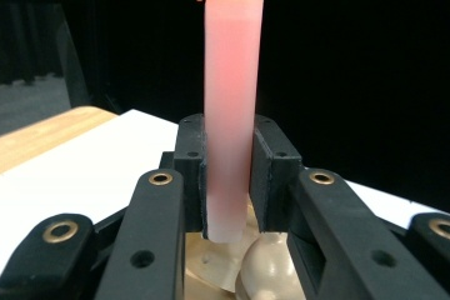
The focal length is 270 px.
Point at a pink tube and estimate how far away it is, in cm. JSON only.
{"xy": [233, 15], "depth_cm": 7.9}
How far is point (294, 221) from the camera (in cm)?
8.0
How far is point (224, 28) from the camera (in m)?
0.08
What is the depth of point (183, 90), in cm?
83.7
